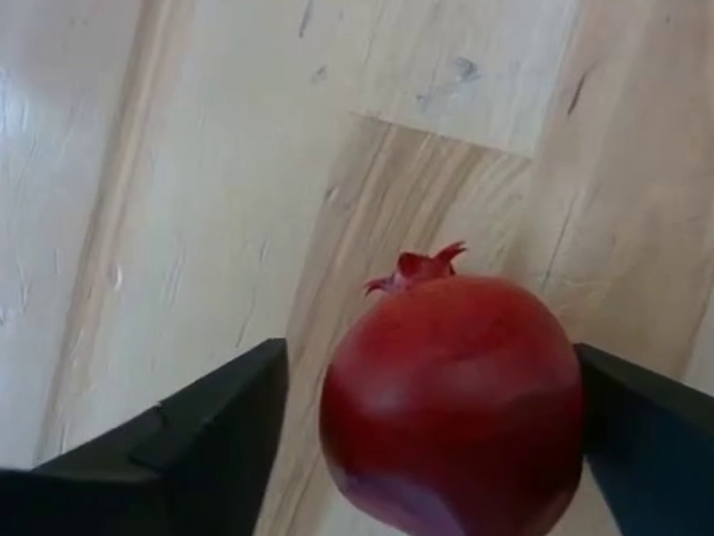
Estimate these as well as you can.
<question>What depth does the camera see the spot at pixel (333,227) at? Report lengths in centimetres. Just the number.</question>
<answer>11.9</answer>
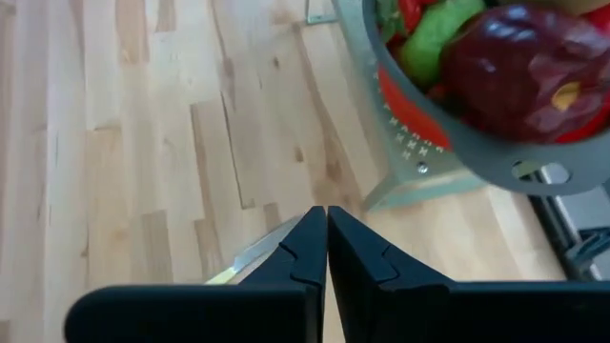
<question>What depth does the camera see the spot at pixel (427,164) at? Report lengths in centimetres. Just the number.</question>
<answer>25.6</answer>
